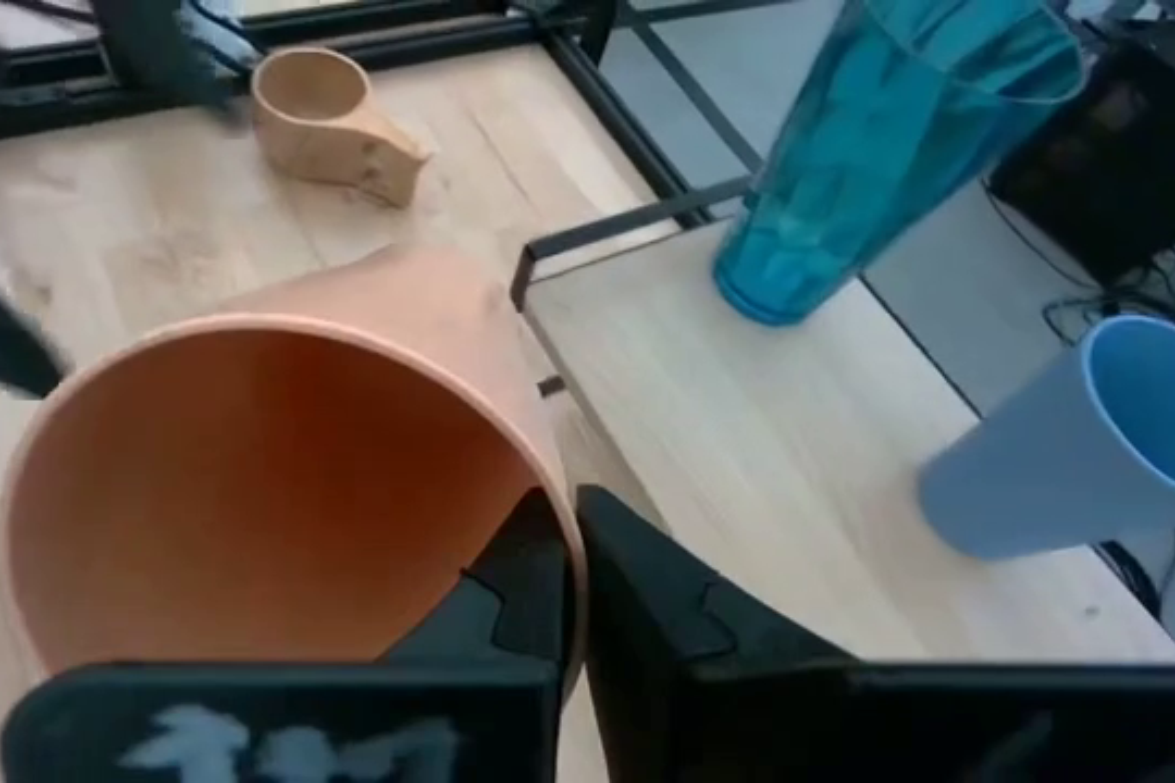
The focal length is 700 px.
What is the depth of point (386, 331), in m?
0.089
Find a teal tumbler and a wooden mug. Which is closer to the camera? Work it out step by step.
Teal tumbler: pixel (941, 75), depth ~ 24.4 cm
Wooden mug: pixel (331, 140), depth ~ 51.9 cm
Depths: 24.4 < 51.9
Answer: teal tumbler
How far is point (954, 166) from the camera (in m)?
0.271
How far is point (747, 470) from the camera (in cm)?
33.2
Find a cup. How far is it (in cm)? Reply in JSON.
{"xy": [1062, 477], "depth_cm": 26.7}
